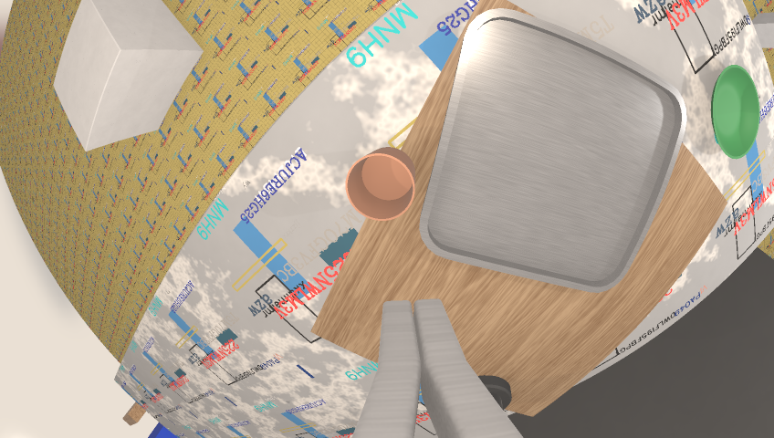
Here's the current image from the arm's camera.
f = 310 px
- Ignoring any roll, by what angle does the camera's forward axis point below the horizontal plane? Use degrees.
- 65 degrees
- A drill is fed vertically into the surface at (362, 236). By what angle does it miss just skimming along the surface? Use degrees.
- 89 degrees
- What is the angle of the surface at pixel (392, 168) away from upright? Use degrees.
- 90 degrees
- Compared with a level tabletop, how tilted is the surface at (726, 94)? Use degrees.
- 0 degrees
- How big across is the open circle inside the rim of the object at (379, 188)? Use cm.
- 5.4 centimeters
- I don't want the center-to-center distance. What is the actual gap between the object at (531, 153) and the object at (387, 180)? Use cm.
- 1.3 centimeters
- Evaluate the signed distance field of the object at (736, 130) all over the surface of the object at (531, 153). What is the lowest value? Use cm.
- 4.0 centimeters
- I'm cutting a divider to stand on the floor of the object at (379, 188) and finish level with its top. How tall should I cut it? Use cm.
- 4.0 centimeters
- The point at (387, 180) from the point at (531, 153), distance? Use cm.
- 13.8 centimeters
